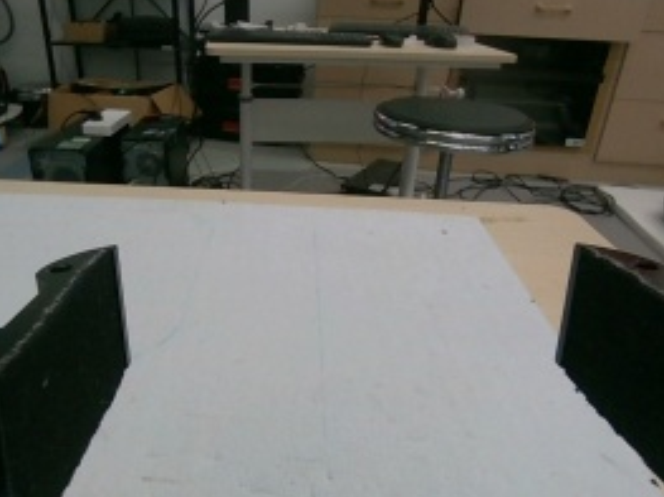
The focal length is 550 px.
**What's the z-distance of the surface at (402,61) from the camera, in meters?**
About 1.438m.

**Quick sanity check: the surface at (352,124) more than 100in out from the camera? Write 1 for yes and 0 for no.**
0

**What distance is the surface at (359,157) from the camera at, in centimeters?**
The depth is 271.6cm.

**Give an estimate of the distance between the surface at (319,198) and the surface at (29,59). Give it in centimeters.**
Close to 328.0cm.

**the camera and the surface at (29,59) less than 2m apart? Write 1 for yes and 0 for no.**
0

